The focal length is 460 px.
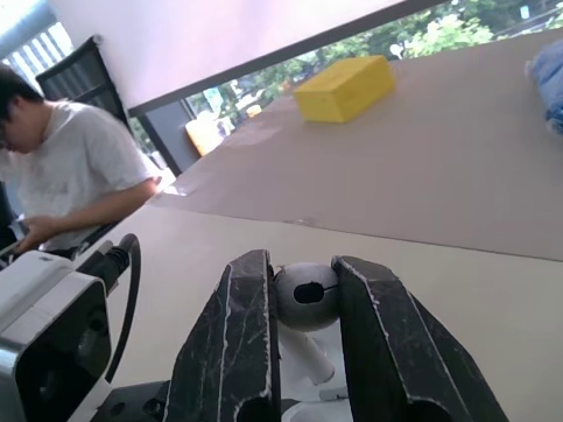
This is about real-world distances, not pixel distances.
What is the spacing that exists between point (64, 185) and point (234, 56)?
527mm

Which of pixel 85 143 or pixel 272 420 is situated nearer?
pixel 272 420

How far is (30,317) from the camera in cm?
12.7

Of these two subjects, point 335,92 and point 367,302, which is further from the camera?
point 335,92

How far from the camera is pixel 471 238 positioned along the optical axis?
12.53 inches

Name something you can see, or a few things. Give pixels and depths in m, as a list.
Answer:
- earbud (307, 295): 0.095 m

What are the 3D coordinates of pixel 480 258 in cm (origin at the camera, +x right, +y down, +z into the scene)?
(13.2, 3.1, 30.1)

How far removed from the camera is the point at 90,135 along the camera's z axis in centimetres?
109.5

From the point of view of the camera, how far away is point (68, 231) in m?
1.13

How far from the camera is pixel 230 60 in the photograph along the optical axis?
1063mm

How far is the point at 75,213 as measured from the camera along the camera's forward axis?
3.690 ft

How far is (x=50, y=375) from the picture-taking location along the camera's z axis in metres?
0.13

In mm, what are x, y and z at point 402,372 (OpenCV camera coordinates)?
(16, 22, 61)

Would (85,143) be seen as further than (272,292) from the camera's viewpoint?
Yes

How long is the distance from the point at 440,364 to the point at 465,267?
257 millimetres

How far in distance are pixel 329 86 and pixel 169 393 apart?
1.834 ft

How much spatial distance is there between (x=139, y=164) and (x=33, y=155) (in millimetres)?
251

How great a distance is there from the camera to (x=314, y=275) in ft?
0.31
